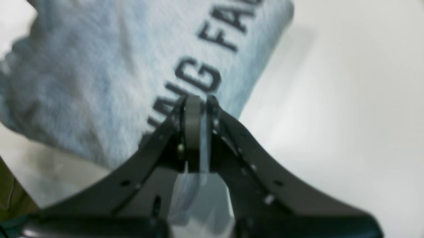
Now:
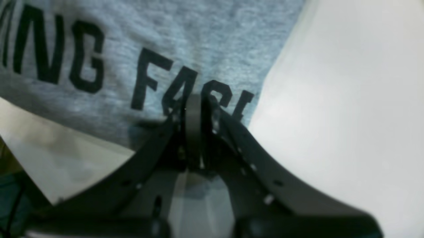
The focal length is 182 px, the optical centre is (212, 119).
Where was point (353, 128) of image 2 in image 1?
[269, 149]
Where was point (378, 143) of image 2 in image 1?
[288, 157]
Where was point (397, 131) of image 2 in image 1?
[299, 147]
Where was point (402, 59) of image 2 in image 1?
[293, 99]
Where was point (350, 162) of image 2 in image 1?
hidden
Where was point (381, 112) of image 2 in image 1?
[286, 136]
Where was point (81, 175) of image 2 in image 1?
hidden
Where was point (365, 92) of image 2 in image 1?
[273, 124]
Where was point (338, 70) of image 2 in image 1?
[252, 112]
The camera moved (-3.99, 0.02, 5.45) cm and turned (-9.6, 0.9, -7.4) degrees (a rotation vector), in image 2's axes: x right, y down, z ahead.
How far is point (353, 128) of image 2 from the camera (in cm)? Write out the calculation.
In image 1: (269, 149)
Lens distortion: small
With the camera's turn undone = (269, 149) rotated by (9.6, -0.9, 7.4) degrees = (263, 125)
Shift in x = 263 − 353 = -90 px
Pixels from centre = 263 − 212 = 51 px
Depth = (focal length × move right − pixels from centre × move ahead) ÷ shift = (182 × (-3.99) − 51 × 5.45) ÷ (-90) = (-726.18 − 277.95) ÷ (-90) = -1004.13 ÷ (-90) = 11.2 cm
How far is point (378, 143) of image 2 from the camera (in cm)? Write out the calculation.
In image 1: (288, 157)
Lens distortion: small
With the camera's turn undone = (288, 157) rotated by (9.6, -0.9, 7.4) degrees = (279, 135)
Shift in x = 279 − 378 = -99 px
Pixels from centre = 279 − 212 = 67 px
Depth = (focal length × move right − pixels from centre × move ahead) ÷ shift = (182 × (-3.99) − 67 × 5.45) ÷ (-99) = (-726.18 − 365.15) ÷ (-99) = -1091.33 ÷ (-99) = 11.0 cm
